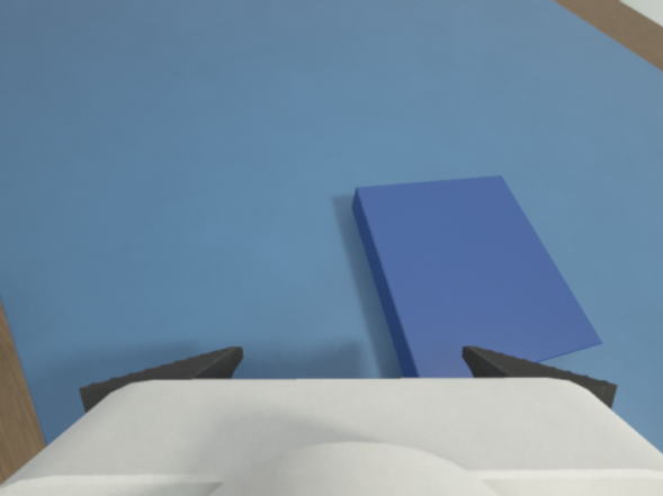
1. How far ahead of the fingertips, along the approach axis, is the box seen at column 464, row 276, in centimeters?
6.9cm ahead.
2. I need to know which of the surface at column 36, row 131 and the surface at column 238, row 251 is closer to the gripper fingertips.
Closer one's the surface at column 238, row 251.
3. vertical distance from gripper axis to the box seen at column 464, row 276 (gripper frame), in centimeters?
A correction of 1.6cm up.
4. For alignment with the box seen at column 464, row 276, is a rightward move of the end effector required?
Yes.
